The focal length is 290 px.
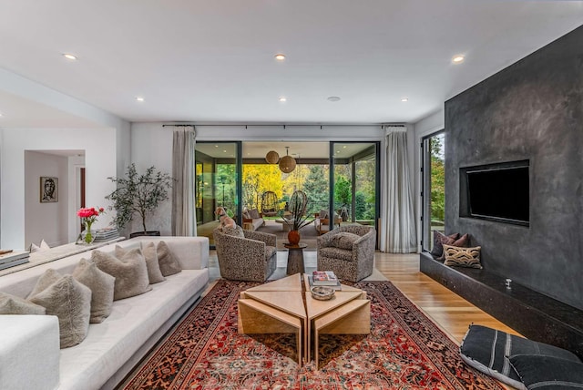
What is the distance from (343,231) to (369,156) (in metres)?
2.51

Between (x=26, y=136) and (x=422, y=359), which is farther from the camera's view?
(x=26, y=136)

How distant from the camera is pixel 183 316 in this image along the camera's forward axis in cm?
304

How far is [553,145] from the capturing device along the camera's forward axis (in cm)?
280

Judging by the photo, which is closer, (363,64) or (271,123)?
(363,64)

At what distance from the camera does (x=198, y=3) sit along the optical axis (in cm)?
223

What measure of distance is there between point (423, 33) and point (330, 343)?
2.88 metres

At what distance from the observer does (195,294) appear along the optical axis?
3.36m

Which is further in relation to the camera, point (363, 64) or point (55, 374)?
point (363, 64)

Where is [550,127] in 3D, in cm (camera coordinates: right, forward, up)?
(250, 283, 65)

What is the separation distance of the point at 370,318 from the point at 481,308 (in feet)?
4.47

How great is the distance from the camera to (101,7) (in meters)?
2.29

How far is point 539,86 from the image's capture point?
2.95 meters

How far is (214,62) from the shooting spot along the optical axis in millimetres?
3248

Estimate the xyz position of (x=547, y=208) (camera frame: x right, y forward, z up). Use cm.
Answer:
(251, 289, -13)

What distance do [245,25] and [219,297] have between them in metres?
2.96

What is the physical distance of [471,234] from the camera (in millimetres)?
4090

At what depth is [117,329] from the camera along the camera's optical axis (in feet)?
6.63

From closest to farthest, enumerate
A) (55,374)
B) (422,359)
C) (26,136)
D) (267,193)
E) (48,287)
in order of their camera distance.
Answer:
1. (55,374)
2. (48,287)
3. (422,359)
4. (26,136)
5. (267,193)

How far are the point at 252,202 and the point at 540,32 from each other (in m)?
5.92

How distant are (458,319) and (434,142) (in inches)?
146

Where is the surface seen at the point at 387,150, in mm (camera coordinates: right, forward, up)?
(2026, 6188, 931)

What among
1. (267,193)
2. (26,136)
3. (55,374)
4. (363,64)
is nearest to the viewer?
(55,374)
